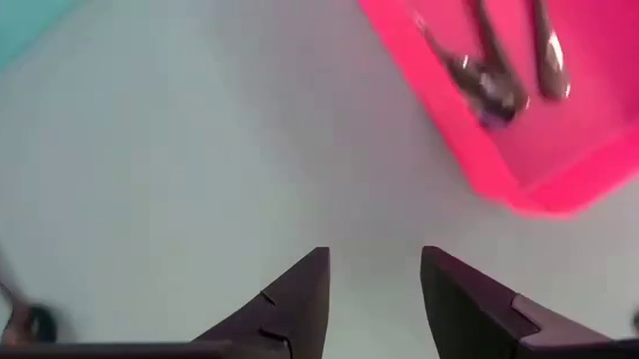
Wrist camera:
If I'm the end effector, what's the offset to the dark copper-toned metal spoon at (x=554, y=86) from my fingertips? Roughly is fine.
11 centimeters to the right, then 5 centimeters up, then 14 centimeters forward

